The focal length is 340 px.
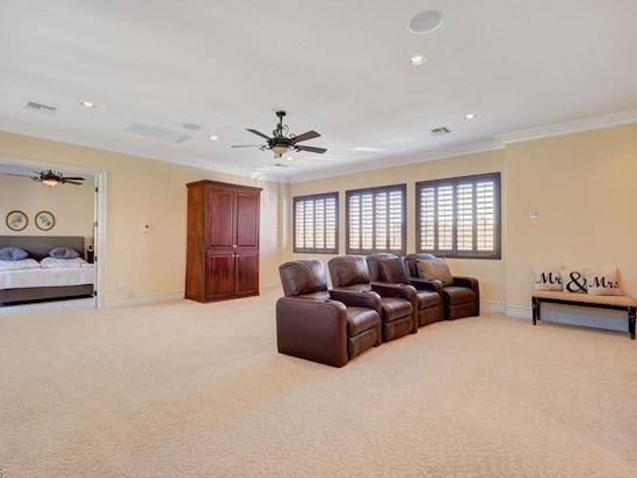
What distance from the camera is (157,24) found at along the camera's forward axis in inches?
106

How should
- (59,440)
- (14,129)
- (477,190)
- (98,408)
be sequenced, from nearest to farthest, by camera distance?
(59,440) → (98,408) → (14,129) → (477,190)

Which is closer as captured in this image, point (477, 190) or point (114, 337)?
point (114, 337)

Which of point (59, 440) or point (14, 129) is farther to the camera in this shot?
point (14, 129)

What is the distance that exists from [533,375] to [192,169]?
674cm

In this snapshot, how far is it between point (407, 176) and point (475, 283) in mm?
2589

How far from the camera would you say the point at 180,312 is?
570 centimetres

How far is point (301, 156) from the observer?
6955 mm

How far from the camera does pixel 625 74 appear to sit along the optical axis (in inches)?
143

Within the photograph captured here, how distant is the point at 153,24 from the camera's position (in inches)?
106

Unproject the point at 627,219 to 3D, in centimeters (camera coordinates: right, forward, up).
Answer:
(419, 479, 26)

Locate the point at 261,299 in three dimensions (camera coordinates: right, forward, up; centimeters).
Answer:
(-119, 701, -126)

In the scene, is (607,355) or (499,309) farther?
(499,309)

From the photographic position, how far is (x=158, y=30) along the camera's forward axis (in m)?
2.76

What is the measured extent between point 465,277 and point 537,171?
1987mm

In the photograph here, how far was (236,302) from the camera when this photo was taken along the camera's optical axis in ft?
21.9

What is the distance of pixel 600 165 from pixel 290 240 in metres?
6.49

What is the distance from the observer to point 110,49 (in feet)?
9.86

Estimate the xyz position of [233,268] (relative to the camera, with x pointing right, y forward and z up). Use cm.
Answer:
(-177, 701, -61)

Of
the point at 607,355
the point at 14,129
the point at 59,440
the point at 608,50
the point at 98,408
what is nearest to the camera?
the point at 59,440

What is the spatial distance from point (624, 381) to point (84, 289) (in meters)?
8.66

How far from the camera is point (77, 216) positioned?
8994 mm

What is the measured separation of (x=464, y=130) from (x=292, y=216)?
498 cm
